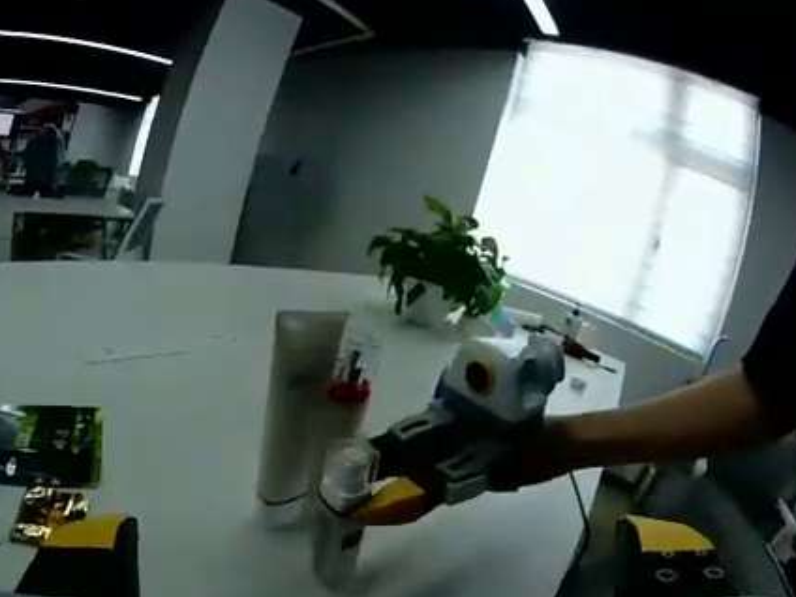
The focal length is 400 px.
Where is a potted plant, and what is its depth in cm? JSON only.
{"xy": [440, 269], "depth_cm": 104.5}
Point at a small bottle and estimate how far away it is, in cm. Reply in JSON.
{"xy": [348, 472], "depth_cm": 22.6}
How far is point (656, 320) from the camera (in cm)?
194.9
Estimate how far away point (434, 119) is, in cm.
263.1
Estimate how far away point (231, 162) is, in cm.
267.9
